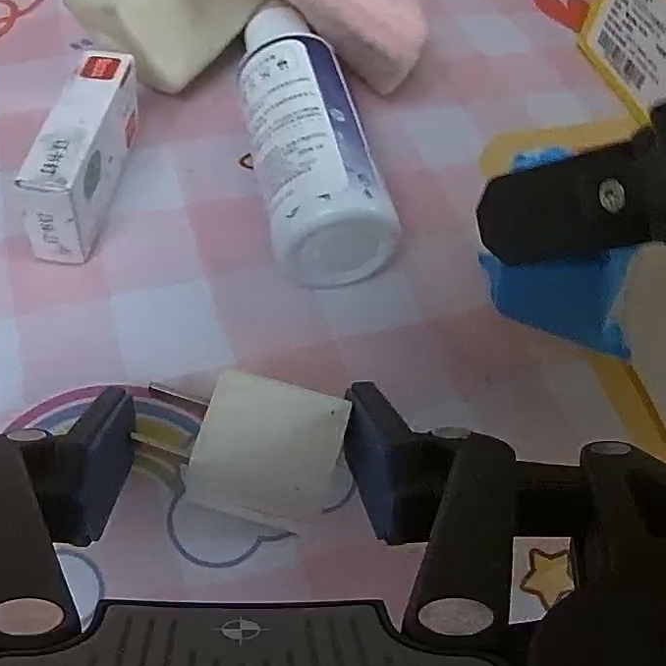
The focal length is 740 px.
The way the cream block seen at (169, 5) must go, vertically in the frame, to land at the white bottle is down.
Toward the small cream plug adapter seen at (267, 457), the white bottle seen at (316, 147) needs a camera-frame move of 0.014 m to the left, 0.063 m down and 0.056 m back.
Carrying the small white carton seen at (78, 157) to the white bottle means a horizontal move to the right in the frame.
